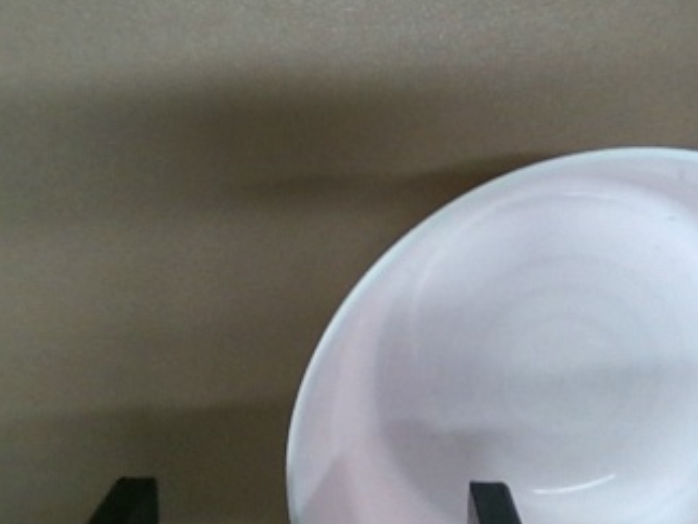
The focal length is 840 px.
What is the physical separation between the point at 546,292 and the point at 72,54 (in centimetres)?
11.4

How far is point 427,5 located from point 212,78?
0.048 metres

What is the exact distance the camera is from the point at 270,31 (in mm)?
171

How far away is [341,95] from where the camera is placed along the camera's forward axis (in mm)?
175

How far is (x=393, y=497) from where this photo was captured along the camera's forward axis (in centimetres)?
19.0

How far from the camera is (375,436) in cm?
19.0

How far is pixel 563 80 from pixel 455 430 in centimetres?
8.2

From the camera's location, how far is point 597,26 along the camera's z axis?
0.172 m

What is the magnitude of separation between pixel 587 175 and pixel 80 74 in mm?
108

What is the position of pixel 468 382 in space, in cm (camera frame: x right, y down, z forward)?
(2.7, 2.7, 19.1)

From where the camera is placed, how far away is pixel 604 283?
18.5 cm

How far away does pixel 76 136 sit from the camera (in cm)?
17.7

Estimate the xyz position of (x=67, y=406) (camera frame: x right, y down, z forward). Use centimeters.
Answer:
(-6.4, 3.3, 19.4)

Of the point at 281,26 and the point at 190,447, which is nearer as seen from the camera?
the point at 281,26

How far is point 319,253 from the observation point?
0.185 meters

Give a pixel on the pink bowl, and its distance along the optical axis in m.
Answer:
(638,391), 0.192 m

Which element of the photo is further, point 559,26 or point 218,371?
point 218,371
